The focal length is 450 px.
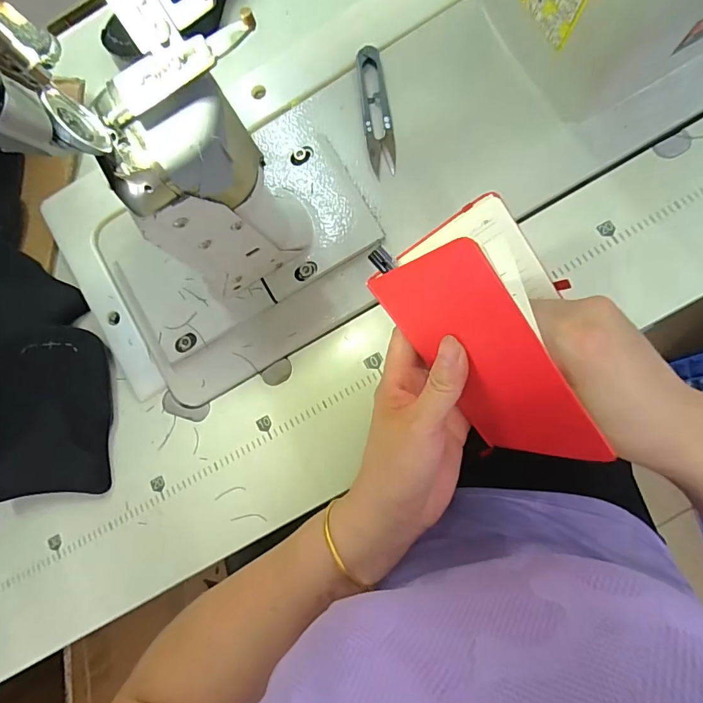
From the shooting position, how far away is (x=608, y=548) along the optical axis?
36.8 centimetres

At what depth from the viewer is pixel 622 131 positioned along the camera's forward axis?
34.1cm

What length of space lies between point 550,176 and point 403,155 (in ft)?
0.374

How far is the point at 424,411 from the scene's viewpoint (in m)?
0.255

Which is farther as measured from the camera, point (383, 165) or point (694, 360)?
point (694, 360)

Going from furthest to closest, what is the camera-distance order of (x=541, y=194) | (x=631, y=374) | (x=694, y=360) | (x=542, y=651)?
(x=694, y=360), (x=541, y=194), (x=631, y=374), (x=542, y=651)

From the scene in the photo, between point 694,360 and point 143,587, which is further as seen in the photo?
point 694,360

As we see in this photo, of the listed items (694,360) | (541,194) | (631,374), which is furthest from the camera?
(694,360)

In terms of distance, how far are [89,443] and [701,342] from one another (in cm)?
119.5

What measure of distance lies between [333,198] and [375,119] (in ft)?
0.238

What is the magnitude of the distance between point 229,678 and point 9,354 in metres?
0.295

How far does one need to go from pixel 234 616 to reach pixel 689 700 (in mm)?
242

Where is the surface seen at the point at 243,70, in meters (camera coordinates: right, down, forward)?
(-0.094, -0.244, 0.386)

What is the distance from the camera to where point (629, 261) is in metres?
0.331

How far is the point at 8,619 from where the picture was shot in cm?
36.2

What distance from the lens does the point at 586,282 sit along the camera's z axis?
1.093 feet

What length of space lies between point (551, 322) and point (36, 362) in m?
0.378

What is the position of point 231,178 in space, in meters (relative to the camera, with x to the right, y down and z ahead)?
(-0.059, -0.085, 0.218)

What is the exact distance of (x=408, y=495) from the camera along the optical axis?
0.261 metres

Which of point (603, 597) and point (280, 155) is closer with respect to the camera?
point (603, 597)

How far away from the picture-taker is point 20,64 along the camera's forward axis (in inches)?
5.53

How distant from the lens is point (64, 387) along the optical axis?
1.177ft

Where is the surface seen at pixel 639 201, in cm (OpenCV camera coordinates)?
(21.5, -11.2, 33.7)
